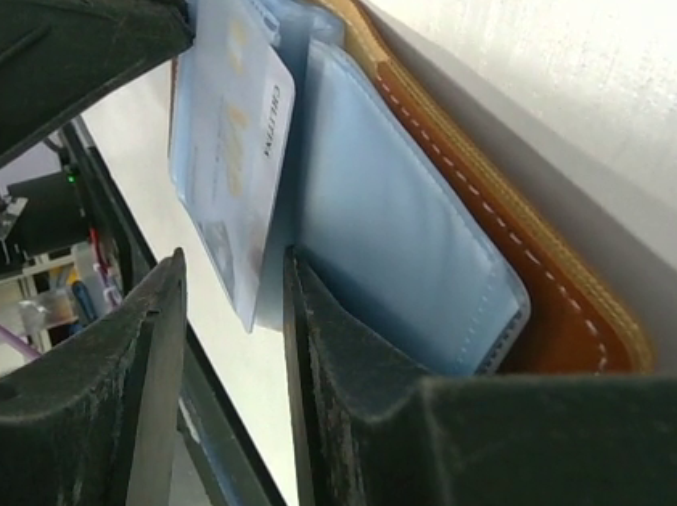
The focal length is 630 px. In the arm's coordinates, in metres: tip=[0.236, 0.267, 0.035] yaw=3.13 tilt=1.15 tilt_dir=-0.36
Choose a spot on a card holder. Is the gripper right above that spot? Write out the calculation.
Card holder: at (582, 331)
Going straight down, the gripper lands at: (248, 265)
Error right in the image ≈ 0.074 m
Error up in the image ≈ 0.038 m (measured in the arm's xy plane; from this camera angle, the point appears below the landing spot)
Image right, in the arm's axes = (cos(yaw), sin(yaw)) = (cos(3.13), sin(3.13)) = (-1.000, 0.012)
Image up, in the arm's axes = (-sin(yaw), cos(yaw)) = (-0.012, -1.000)
Move = error right × image right + error up × image up = 0.074 × (-1.000, 0.012) + 0.038 × (-0.012, -1.000) = (-0.074, -0.037) m
Goal = tip + move = (0.236, 0.267) + (-0.074, -0.037) = (0.162, 0.230) m
Length of the move = √((-0.074)² + (-0.037)²) = 0.083 m
Lined up (within 0.02 m)? 0.083 ≥ 0.02, so no
